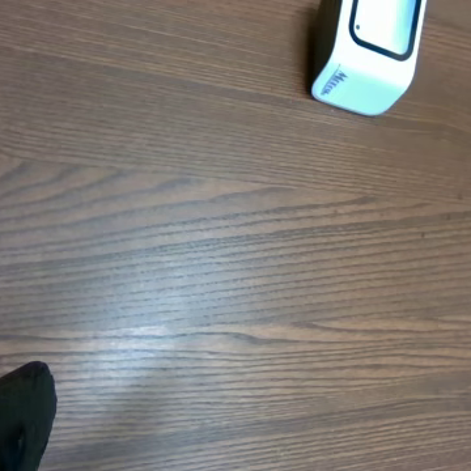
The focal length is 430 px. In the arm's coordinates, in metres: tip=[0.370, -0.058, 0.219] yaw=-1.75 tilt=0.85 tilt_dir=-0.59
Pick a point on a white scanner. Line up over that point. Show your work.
White scanner: pixel (368, 30)
Spot straight below the gripper: (134, 374)
Error right in the image ~ 0.159 m
Error up in the image ~ 0.292 m
Image right, in the arm's axes = (cos(yaw), sin(yaw)) = (cos(-1.75), sin(-1.75)) = (-0.178, -0.984)
Image up, in the arm's axes = (-sin(yaw), cos(yaw)) = (0.984, -0.178)
Move = error right * image right + error up * image up = 0.159 * (-0.178, -0.984) + 0.292 * (0.984, -0.178) = (0.259, -0.208) m
New position = tip + move = (0.370, -0.058) + (0.259, -0.208) = (0.629, -0.266) m
Length of the move = sqrt(0.259**2 + (-0.208)**2) = 0.332 m
Lined up before moving (within 0.02 m)? 0.332 >= 0.02, so no
